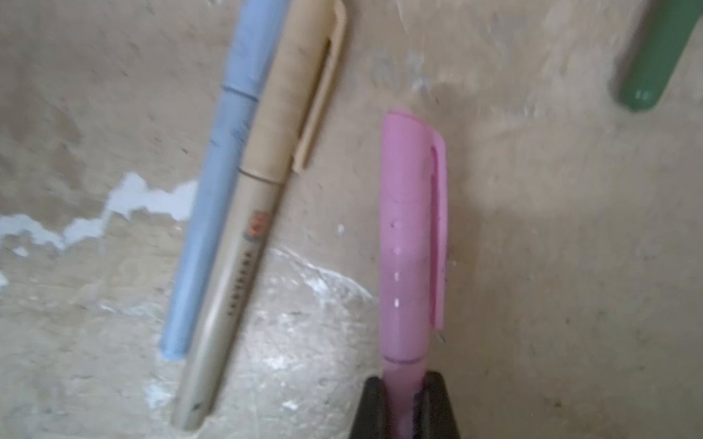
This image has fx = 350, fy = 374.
How far is the pink cap at x=412, y=235 from where the picture was taken? Give it in mm. Return JSON.
=> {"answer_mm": 88}
How far is the pink pen at x=404, y=367 from where the picture was taken? Give it in mm. Return JSON.
=> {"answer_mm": 90}
How far is point x=310, y=133 from where the picture was taken? Give it in mm. Return JSON.
=> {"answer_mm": 110}
How far is point x=590, y=87 from where the picture was taken? Give it in mm. Return JSON.
=> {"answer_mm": 93}
